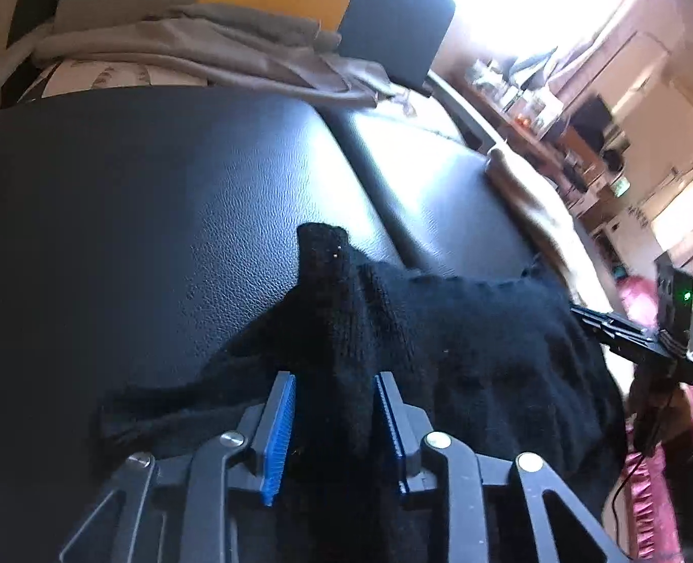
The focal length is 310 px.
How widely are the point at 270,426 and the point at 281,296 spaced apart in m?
0.124

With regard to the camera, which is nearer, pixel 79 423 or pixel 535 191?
pixel 79 423

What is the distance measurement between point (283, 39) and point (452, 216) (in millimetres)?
596

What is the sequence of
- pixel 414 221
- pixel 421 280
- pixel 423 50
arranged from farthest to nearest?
pixel 423 50 → pixel 414 221 → pixel 421 280

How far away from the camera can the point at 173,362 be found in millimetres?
145

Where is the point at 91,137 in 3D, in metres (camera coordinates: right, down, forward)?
(-0.247, -0.146, 0.204)

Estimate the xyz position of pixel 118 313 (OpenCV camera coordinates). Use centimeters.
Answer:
(-13.1, 1.7, 14.4)

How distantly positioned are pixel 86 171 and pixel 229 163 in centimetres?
13.4

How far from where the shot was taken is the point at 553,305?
10.75 inches

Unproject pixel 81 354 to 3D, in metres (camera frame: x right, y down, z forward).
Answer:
(-0.143, 0.038, 0.120)

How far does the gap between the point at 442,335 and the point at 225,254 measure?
0.152 m

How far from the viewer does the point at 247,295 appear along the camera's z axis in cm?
18.7

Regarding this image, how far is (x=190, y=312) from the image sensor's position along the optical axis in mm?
165

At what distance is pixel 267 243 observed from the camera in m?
0.218

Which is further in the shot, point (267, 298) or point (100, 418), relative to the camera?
point (267, 298)

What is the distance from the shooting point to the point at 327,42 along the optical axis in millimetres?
654

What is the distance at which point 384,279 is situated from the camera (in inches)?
7.57

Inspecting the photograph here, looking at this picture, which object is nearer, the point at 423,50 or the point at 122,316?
the point at 122,316

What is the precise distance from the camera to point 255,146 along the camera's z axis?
0.934 feet

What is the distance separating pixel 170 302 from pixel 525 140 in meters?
1.467

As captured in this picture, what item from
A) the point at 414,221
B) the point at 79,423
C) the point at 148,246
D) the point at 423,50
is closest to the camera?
the point at 79,423

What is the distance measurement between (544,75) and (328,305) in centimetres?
191.7

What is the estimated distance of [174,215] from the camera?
0.652 feet
